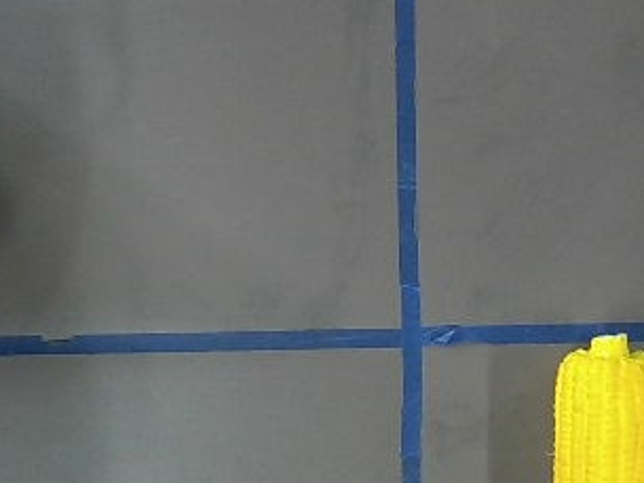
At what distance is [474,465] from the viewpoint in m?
0.495

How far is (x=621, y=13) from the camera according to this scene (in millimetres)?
502

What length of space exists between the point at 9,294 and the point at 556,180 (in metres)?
0.283

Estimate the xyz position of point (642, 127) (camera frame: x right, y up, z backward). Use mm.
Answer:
(161, 57, -500)

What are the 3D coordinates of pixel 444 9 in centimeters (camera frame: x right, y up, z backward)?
(6.1, 11.5, -50.3)

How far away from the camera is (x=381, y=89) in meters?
0.502

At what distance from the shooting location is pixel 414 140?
0.501 m

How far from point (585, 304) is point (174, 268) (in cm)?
21.0

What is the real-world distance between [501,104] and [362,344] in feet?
0.457

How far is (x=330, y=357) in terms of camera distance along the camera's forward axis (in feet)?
1.633

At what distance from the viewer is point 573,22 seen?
502 millimetres

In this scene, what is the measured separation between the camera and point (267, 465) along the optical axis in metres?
0.496

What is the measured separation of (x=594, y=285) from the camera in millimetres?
498

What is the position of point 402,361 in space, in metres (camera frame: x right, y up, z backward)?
(0.041, -0.061, -0.497)

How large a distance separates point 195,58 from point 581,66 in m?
0.193

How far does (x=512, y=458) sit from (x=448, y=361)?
0.197ft

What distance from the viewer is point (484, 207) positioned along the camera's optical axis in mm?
500

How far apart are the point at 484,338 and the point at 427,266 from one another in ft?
0.153
